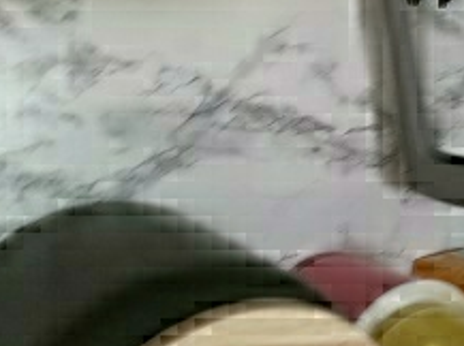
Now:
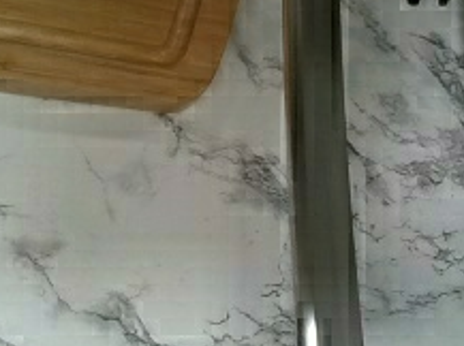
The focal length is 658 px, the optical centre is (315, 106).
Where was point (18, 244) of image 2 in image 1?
[316, 66]
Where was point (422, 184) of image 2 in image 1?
out of view
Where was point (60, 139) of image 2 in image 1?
out of view
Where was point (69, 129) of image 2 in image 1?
out of view
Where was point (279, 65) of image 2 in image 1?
out of view
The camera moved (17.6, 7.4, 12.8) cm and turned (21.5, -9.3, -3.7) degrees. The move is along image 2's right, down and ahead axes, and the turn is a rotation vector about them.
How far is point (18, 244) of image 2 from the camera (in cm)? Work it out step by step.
In image 1: (316, 66)
Lens distortion: small
Without the rotation = (316, 66) rotated by (-21.5, 9.3, 3.7) degrees = (422, 326)
Shift in x = 422 - 18 = 404 px
Pixels from centre = 422 - 315 = 107 px
Depth = (focal length · move right - pixels from centre · move ahead) / shift = (658 · 17.6 - 107 · 12.8) / 404 = (11580.8 - 1369.6) / 404 = 10211.2 / 404 = 25.3 cm
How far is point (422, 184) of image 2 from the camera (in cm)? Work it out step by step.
In image 1: out of view, so can't triangulate
Estimated depth ≈ 33.1 cm
